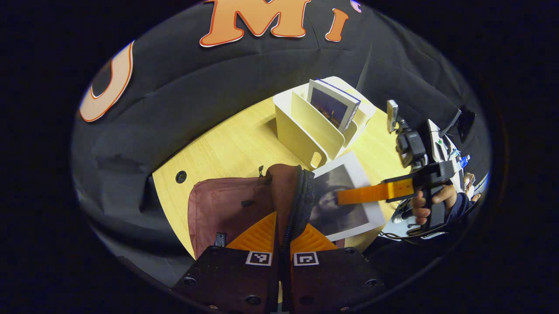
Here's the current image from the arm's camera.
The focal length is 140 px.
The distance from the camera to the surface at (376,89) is 87.2 centimeters.
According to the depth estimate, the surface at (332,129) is 36.0 centimeters from the camera.
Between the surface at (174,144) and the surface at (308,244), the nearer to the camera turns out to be the surface at (308,244).
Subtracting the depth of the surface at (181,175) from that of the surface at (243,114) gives 15.2 centimeters.
